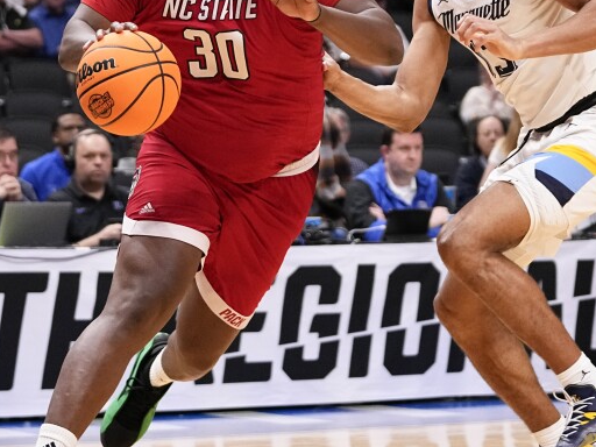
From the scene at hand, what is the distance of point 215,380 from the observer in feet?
26.1

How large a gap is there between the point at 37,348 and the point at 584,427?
3470mm

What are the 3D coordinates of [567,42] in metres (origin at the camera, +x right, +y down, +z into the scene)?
(0.85, -0.57, 4.67)

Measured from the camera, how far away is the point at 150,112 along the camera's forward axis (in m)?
4.35

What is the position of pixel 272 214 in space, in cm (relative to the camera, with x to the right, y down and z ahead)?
(-8, -3, 504)

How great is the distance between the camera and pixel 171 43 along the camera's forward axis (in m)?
4.81

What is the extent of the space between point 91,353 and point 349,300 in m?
3.81

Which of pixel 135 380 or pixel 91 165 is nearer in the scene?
pixel 135 380

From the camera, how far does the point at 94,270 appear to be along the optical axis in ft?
25.2

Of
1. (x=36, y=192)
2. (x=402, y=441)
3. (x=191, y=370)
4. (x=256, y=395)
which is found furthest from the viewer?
(x=36, y=192)

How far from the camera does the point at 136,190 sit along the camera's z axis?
480 centimetres

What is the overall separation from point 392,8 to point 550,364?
8.59m

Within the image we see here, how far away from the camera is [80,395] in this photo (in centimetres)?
434

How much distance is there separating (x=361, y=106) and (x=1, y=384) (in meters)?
3.32

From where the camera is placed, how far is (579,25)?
4694 millimetres

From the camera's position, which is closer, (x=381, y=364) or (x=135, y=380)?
(x=135, y=380)

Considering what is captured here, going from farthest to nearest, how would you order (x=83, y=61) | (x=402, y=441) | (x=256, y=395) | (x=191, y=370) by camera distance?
(x=256, y=395)
(x=402, y=441)
(x=191, y=370)
(x=83, y=61)

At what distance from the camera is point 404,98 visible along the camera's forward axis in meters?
5.08

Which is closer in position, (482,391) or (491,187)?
(491,187)

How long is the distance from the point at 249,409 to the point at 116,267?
3577mm

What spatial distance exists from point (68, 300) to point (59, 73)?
4.25 m

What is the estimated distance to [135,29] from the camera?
438 cm

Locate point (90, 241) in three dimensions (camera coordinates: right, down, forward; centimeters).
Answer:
(-113, 10, 807)
